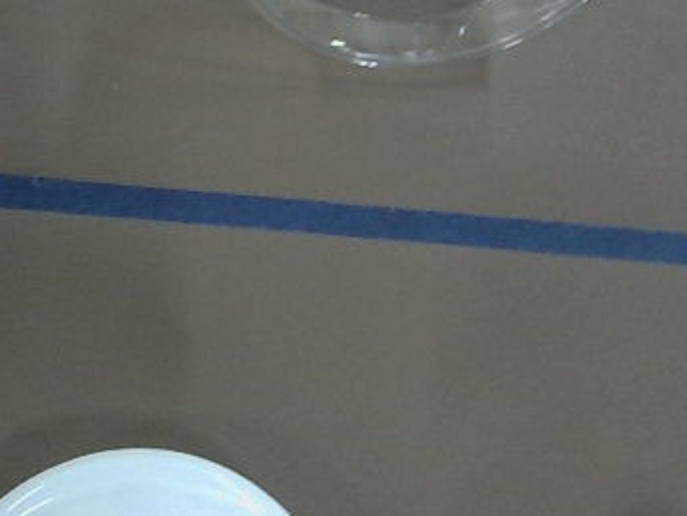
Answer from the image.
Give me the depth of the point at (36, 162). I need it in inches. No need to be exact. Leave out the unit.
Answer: 10
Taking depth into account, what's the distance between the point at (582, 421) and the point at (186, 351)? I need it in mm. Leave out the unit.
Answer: 114
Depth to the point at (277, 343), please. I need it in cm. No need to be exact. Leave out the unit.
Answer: 26
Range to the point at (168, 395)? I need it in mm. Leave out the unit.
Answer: 252
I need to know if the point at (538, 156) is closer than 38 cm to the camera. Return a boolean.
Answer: True
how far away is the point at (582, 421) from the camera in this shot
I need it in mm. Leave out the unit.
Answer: 275
